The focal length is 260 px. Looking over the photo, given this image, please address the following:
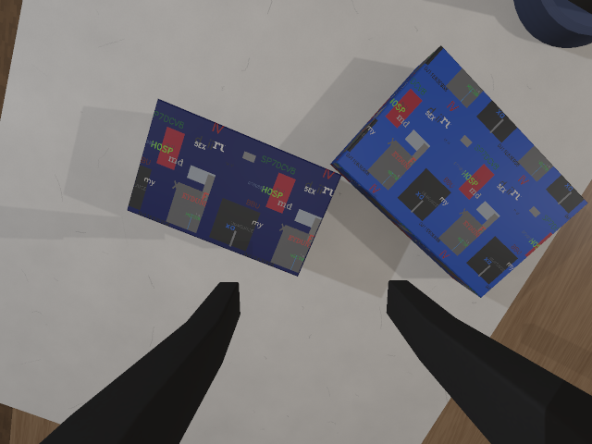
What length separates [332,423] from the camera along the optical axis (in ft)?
0.799

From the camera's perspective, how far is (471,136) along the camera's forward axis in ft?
0.522

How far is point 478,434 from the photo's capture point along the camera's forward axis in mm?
244

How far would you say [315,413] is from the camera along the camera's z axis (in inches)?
9.52

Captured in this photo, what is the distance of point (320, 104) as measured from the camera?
19.0 cm

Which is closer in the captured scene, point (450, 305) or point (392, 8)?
point (392, 8)

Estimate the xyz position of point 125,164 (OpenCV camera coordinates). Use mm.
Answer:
(-134, -45, 201)

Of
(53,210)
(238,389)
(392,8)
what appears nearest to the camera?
(392,8)

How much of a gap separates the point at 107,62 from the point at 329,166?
0.591 ft

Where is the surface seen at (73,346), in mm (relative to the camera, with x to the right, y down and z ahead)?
(-203, 113, 232)

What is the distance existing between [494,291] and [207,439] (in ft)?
0.982

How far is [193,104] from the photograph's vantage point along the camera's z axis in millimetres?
191

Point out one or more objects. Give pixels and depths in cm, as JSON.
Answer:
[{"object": "box", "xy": [230, 189], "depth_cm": 14.7}]

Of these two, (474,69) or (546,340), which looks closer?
(474,69)

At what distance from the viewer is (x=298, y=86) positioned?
18.8 cm

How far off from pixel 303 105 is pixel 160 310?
209 mm

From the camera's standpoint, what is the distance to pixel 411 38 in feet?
0.592

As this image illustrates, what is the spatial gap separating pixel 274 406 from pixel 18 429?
0.256 metres
